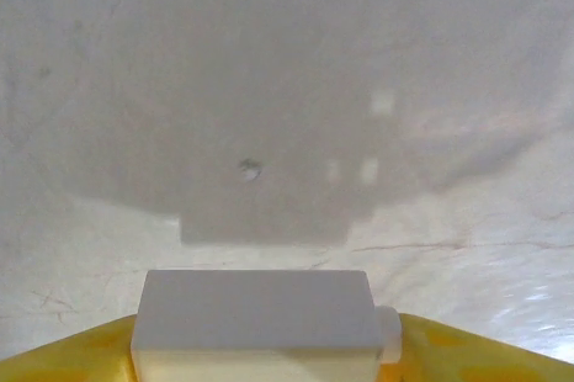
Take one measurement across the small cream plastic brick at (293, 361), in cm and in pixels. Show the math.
Actual size: about 3.9 cm
Edge pixels: (134, 361), (382, 361)
Size in the image = 382 - 134 = 248 px
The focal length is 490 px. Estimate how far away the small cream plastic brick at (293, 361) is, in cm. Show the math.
Depth = focal length * actual size / size in the image = 490 * 3.9 / 248 = 7.7 cm
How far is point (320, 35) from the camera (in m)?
0.089
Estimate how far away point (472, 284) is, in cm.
12.3
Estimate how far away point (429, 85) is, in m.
0.095
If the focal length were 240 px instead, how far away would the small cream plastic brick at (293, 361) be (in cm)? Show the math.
Depth = focal length * actual size / size in the image = 240 * 3.9 / 248 = 3.8 cm
